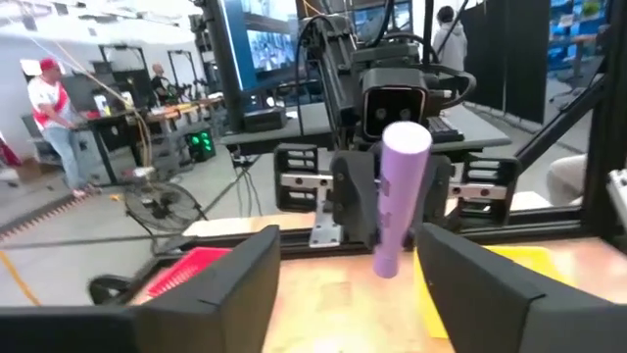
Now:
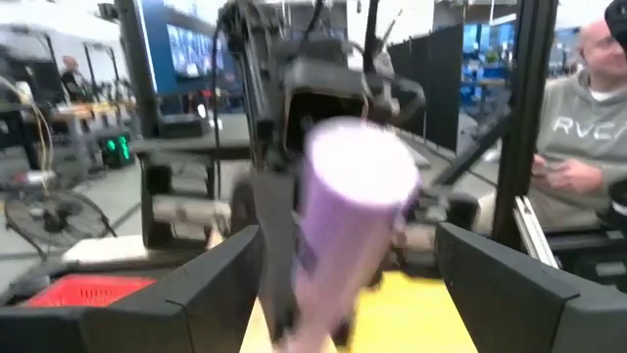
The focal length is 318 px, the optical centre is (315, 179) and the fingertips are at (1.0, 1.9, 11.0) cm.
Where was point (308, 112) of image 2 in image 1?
[381, 105]
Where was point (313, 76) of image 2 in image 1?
[383, 80]
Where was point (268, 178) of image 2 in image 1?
[356, 154]
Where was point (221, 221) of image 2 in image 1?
[325, 184]
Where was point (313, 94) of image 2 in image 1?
[384, 90]
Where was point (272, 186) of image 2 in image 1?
[359, 159]
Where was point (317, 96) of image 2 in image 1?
[388, 91]
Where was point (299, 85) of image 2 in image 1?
[373, 87]
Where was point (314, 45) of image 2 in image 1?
[385, 50]
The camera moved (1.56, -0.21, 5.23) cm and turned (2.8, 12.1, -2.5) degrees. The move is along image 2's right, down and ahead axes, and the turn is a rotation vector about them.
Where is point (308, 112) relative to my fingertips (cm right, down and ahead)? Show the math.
Match in image 1: (381, 105)
Lens distortion: small
With the camera's turn undone = (381, 105) rotated by (-2.8, -12.1, 2.5) degrees = (315, 124)
Parallax in y = 124 - 112 = 12 px
Pixels from centre = 124 - 179 = -55 px
Depth = (focal length * move down - pixels from centre * move ahead) / parallax = (318 * (-0.21) - (-55) * 5.23) / 12 = (-66.78 - (-287.65)) / 12 = 220.87 / 12 = 18.4 cm
Right of the camera = (x - centre x) * depth / focal length = (308 - 315) * 18.4 / 318 = -0.4 cm
Down from the camera = (y - centre y) * depth / focal length = (112 - 179) * 18.4 / 318 = -3.9 cm
Offset = (right, down, depth) - fingertips = (-0.4, -3.9, 18.4) - (1.0, 1.9, 11.0) = (-1.4, -5.8, 7.4) cm
Is that point where the fingertips would close? no
